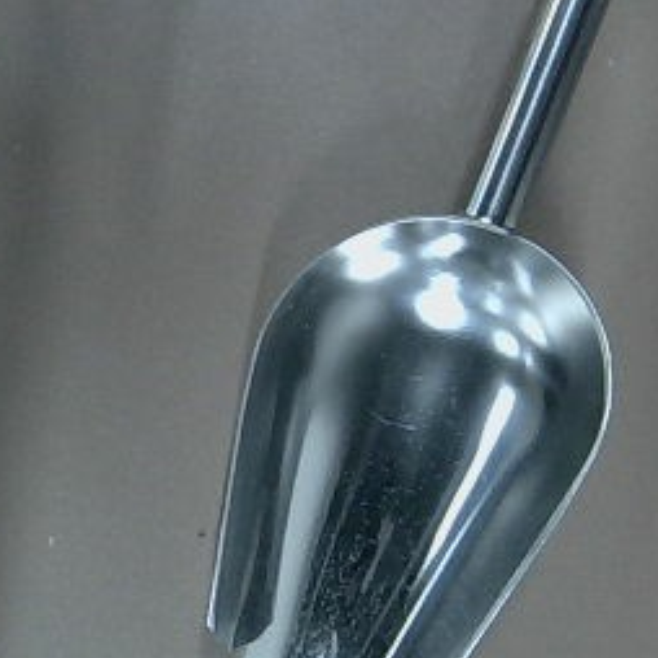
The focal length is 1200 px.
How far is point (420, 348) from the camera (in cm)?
34.0
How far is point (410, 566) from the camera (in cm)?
34.5
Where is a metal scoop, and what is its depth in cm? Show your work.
Position in the image: (428, 379)
Edges: (368, 231), (609, 384)
Size in pixels = √((609 − 368)² + (384 − 231)²) = 285 px
Real size ≈ 7.8 cm
Distance from the camera = focal length × real size / size in pixels = 1200 × 7.8 / 285 = 32.8 cm
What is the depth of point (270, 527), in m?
0.348
